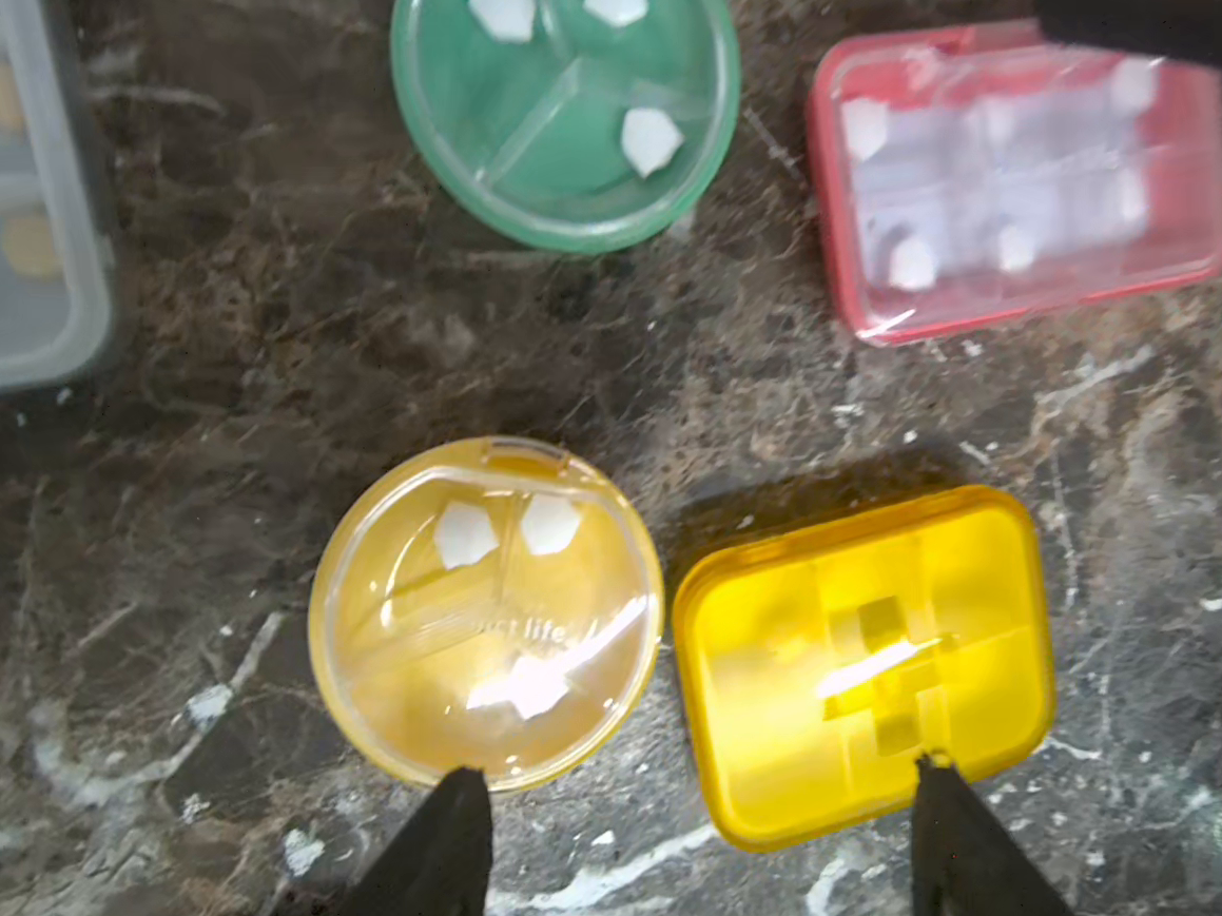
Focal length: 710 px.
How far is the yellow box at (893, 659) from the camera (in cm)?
18.6
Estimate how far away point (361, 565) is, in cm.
15.3
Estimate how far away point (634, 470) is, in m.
0.182
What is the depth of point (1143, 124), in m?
0.193
